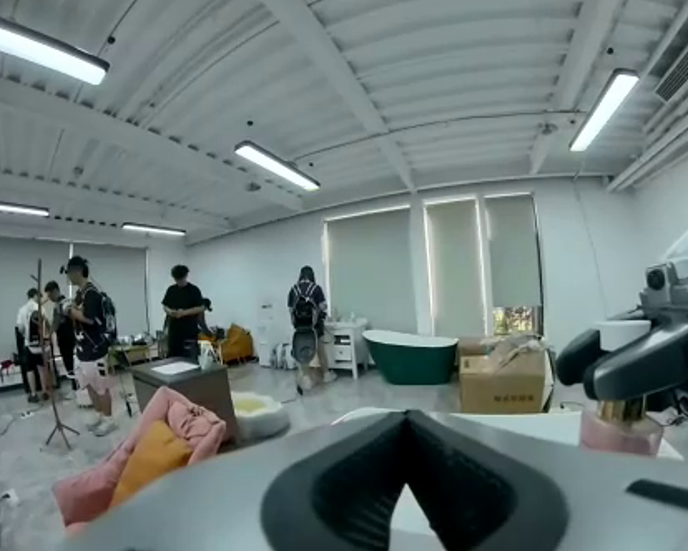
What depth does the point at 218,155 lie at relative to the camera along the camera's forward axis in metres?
2.532

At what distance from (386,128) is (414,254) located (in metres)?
1.708

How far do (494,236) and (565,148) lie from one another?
135.1cm

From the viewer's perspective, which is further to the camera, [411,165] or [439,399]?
[411,165]

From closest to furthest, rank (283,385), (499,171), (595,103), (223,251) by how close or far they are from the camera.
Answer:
1. (595,103)
2. (499,171)
3. (283,385)
4. (223,251)

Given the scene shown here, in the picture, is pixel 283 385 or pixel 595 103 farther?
pixel 283 385

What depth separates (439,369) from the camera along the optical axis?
8.429 feet

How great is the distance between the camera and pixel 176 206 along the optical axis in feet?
12.488

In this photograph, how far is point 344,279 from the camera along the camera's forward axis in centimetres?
378.7

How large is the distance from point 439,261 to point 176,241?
4.949 m

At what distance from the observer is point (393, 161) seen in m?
2.501

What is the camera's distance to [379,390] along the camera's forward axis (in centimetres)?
268.8

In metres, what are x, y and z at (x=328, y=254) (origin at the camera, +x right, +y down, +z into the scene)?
(-0.246, -0.320, 3.920)

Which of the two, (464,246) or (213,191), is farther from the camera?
(213,191)

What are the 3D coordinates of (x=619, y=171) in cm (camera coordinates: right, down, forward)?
(311.5, -134.3, 176.1)

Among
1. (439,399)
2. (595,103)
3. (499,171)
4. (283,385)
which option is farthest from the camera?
(283,385)

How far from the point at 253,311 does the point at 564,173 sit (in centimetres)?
512.3

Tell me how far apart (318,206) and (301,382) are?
2503mm

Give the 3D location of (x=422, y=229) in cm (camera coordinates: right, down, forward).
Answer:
(104.6, -63.3, 325.1)

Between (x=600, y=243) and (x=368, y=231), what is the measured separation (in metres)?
3.150

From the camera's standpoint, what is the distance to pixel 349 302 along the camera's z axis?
12.260ft

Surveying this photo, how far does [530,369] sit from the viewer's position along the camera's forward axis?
4.713 ft

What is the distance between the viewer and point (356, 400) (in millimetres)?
2507
